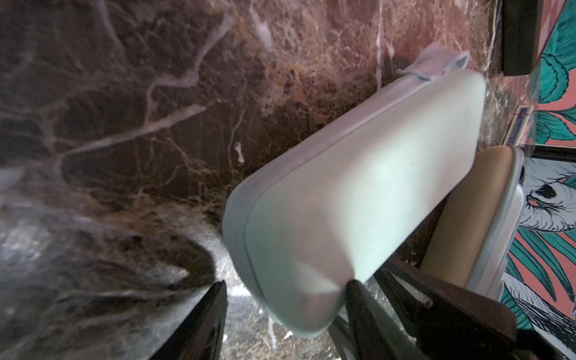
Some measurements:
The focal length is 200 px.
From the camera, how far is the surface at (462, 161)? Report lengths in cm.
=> 13.7 cm
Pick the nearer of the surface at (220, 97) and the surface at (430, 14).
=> the surface at (220, 97)
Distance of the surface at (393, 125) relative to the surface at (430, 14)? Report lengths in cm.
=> 13.3 cm
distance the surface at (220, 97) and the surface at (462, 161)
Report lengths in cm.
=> 15.5 cm
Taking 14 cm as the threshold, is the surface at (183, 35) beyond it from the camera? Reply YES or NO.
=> NO
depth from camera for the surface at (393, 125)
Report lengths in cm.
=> 9.1 cm
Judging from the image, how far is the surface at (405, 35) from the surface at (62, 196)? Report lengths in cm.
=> 20.2 cm
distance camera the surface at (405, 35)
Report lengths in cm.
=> 14.4 cm
